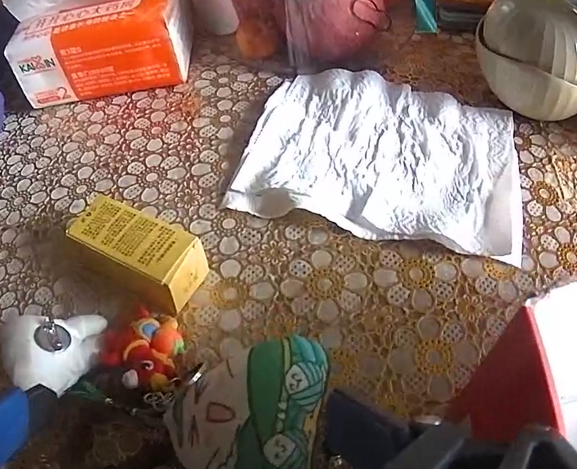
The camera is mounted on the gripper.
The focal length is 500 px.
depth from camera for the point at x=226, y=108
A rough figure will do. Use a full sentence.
Relative to the camera, the point at x=226, y=108 sits at a depth of 14 in.
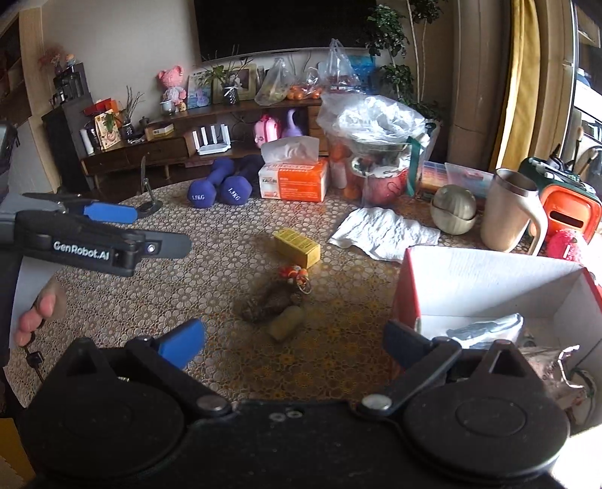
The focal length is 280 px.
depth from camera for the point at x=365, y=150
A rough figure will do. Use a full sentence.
Relative to the camera, the point at x=365, y=150 sits at a depth of 19 in.
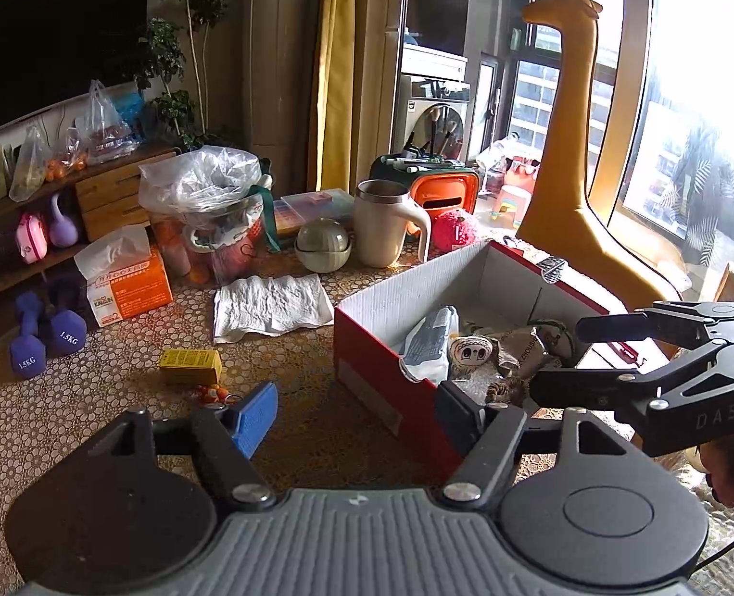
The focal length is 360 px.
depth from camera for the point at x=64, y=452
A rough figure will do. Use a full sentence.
Relative to the camera, the point at x=64, y=452 sits at a depth of 11 in.
